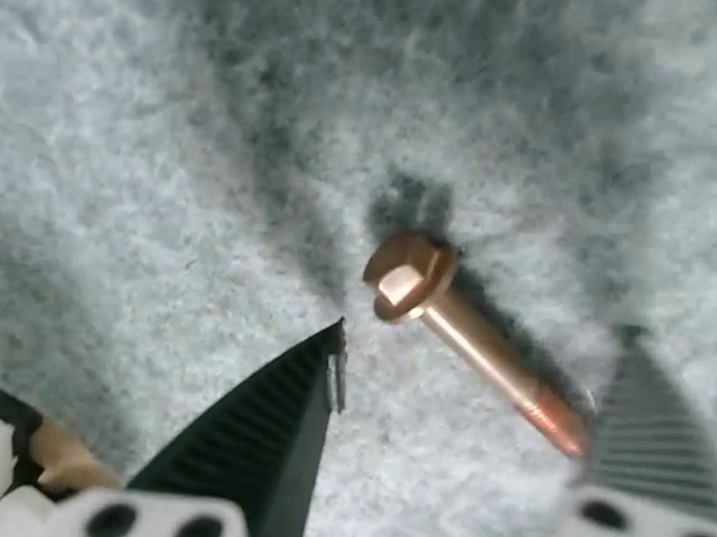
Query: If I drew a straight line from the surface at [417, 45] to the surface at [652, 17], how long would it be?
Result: 0.039 meters
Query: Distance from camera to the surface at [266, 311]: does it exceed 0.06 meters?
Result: yes
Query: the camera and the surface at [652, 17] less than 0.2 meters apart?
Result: yes
